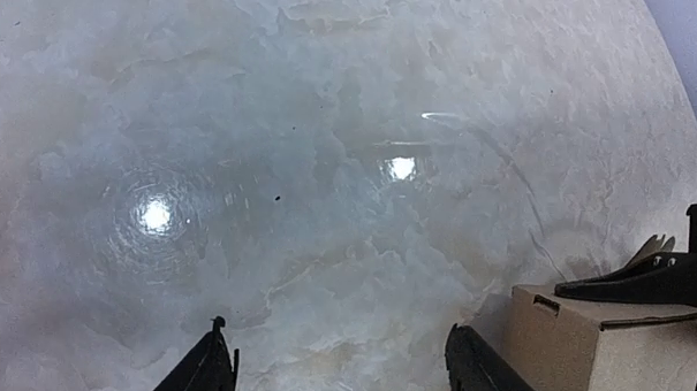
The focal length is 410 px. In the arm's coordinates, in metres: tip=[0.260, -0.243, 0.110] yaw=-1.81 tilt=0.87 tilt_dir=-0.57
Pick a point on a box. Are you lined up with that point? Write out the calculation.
Box: pixel (611, 362)
Going straight down, the gripper lands at: (263, 321)
Offset right in the picture ≈ 0.100 m
Offset up in the picture ≈ -0.022 m
Picture right, in the arm's axes = (cos(yaw), sin(yaw)) = (cos(-1.81), sin(-1.81)) = (-0.237, -0.972)
Picture up, in the arm's axes = (-sin(yaw), cos(yaw)) = (0.972, -0.237)
Move = offset right × picture right + offset up × picture up = 0.100 × (-0.237, -0.972) + (-0.022) × (0.972, -0.237) = (-0.045, -0.092) m
New position = tip + move = (0.260, -0.243) + (-0.045, -0.092) = (0.215, -0.335) m
Length of the move = √((-0.045)² + (-0.092)²) = 0.102 m
Lined up (within 0.02 m)? 0.102 ≥ 0.02, so no
